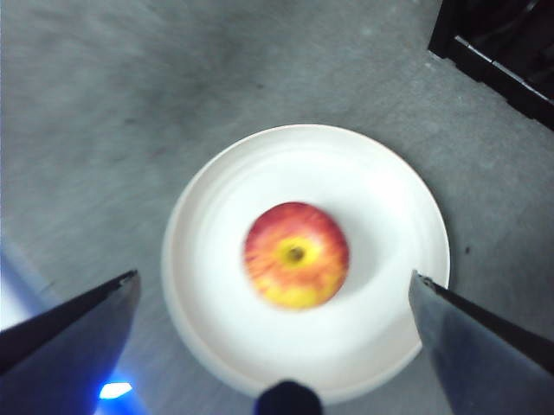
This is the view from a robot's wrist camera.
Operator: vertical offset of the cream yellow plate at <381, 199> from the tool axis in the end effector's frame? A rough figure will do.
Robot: down by 28 millimeters
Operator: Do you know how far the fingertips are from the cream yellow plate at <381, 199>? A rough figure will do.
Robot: around 177 millimeters
